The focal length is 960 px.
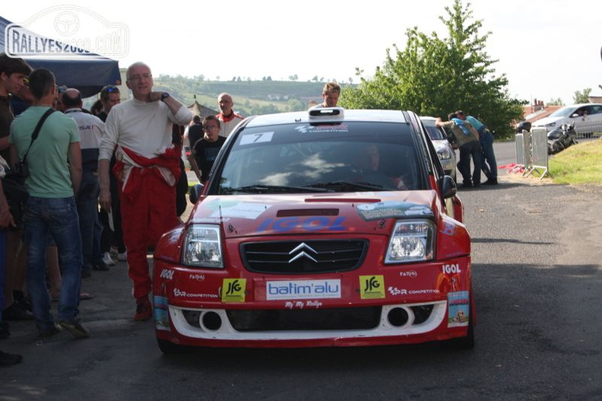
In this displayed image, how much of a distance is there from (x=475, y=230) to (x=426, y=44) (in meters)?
49.2

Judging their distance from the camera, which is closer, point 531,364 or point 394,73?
point 531,364

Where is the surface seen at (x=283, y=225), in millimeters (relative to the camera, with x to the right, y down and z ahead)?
(-105, 154, 5926)

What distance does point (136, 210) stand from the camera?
7.64m

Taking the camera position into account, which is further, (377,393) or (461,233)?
(461,233)

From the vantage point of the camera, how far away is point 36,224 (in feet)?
23.0

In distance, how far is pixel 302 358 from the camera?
612cm

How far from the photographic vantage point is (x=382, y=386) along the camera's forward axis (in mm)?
5340

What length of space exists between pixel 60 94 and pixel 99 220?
1819 mm

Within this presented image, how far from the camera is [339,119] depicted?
7.52 m

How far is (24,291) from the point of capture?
8.79m

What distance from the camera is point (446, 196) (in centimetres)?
671

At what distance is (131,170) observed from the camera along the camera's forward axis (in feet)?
25.2

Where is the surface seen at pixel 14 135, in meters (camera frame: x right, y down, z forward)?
(-2.11, -0.48, 7.08)

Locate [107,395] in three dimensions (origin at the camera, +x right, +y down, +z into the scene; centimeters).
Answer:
(-108, 109, 540)

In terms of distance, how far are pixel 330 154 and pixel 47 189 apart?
2.07m

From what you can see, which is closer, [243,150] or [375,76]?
[243,150]

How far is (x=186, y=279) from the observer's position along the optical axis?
594 cm

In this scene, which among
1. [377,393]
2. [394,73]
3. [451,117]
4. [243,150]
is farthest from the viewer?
[394,73]

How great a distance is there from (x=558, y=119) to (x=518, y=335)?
35.9 m

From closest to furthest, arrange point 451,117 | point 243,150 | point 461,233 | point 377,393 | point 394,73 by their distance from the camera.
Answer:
point 377,393 < point 461,233 < point 243,150 < point 451,117 < point 394,73

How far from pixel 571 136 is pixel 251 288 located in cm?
3338

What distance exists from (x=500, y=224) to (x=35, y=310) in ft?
27.5
